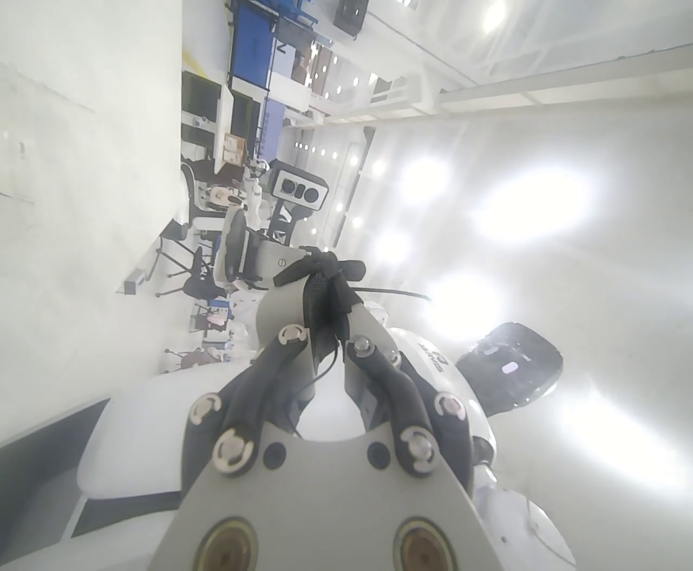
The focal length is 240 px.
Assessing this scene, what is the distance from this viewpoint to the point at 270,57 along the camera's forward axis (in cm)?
464.1

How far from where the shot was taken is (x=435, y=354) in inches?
18.61

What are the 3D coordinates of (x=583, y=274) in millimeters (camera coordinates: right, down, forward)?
(2772, -97, 2677)

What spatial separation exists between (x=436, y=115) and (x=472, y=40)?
3.634 ft

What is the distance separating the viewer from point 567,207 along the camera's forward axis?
9.437ft

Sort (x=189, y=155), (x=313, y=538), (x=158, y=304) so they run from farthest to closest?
1. (x=158, y=304)
2. (x=189, y=155)
3. (x=313, y=538)

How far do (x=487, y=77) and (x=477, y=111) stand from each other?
569mm

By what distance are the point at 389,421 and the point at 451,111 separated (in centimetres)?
582.3

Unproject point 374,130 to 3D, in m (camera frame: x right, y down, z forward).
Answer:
(1.027, -3.788, 5.967)

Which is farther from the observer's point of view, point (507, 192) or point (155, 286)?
point (507, 192)

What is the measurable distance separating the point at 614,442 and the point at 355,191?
6108 mm

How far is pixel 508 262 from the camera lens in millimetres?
3437

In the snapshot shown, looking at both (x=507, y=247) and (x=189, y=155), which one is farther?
(x=507, y=247)

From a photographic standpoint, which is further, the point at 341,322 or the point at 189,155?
the point at 189,155

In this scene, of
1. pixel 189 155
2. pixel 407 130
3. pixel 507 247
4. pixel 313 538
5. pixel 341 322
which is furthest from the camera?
pixel 407 130

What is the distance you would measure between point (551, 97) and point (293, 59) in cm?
466.0

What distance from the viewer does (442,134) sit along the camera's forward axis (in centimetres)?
463.2

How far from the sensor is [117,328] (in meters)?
1.937

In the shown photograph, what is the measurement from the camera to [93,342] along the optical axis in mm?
1640

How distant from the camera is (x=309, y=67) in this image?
5.329 metres

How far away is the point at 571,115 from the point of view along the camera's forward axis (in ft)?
9.690

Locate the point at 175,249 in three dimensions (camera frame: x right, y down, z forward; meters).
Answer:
(-2.063, -0.448, 3.160)

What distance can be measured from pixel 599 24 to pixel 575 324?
11.152ft
